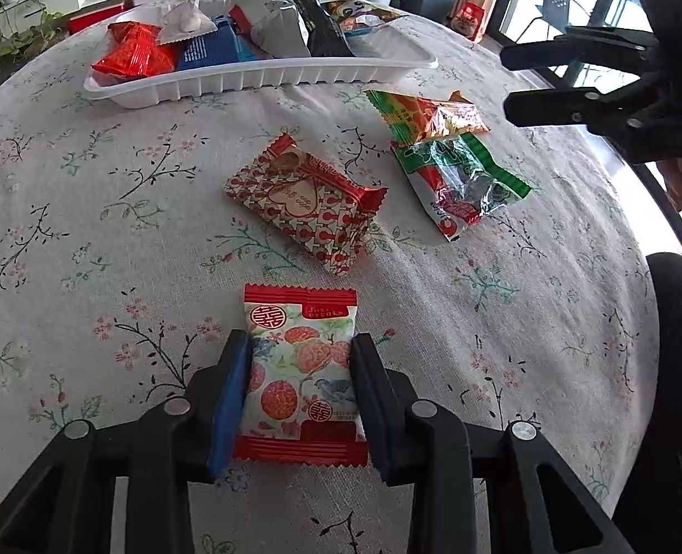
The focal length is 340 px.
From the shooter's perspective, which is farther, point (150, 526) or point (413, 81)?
point (413, 81)

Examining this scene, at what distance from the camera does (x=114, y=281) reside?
0.127 meters

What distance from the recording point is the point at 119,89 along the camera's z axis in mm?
153

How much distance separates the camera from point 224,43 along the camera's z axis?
195mm

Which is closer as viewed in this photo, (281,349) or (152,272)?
(281,349)

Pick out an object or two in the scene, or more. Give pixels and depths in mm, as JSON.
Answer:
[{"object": "green packet", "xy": [460, 179], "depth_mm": 188}, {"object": "white tray", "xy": [255, 77], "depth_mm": 199}, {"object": "white-and-red snack packet", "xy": [297, 372], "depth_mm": 109}, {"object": "orange packet", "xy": [426, 115], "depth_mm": 186}, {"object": "red heart-patterned packet", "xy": [305, 204], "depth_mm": 149}]

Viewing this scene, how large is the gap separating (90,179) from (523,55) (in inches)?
11.18

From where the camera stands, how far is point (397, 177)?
191 mm

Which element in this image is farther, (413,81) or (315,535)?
(413,81)

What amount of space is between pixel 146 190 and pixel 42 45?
187.8 centimetres

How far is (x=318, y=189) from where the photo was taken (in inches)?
5.93

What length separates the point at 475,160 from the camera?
200mm

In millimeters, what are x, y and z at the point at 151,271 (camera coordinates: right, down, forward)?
(-83, -2, 133)

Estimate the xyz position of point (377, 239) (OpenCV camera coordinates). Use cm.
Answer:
(1.7, -1.8, 16.0)

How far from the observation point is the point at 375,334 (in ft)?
0.457

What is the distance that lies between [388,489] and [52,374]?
5.55 inches

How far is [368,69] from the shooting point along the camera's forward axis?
223mm

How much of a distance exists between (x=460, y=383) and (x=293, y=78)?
22.0cm
